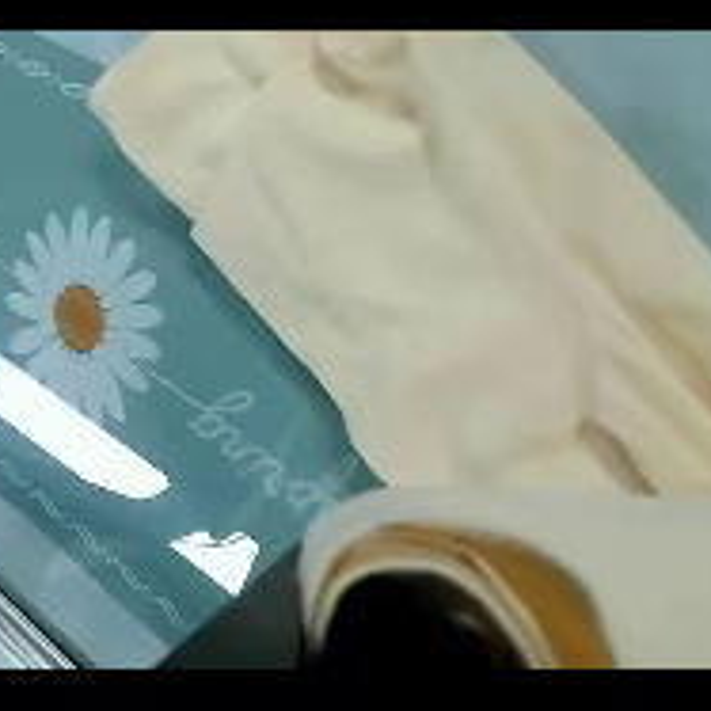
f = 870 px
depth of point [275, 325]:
17.3 inches
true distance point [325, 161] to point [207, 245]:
3.0 inches
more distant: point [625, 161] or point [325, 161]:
point [325, 161]
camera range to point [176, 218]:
18.7 inches
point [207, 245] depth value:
17.8 inches
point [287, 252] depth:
16.9 inches
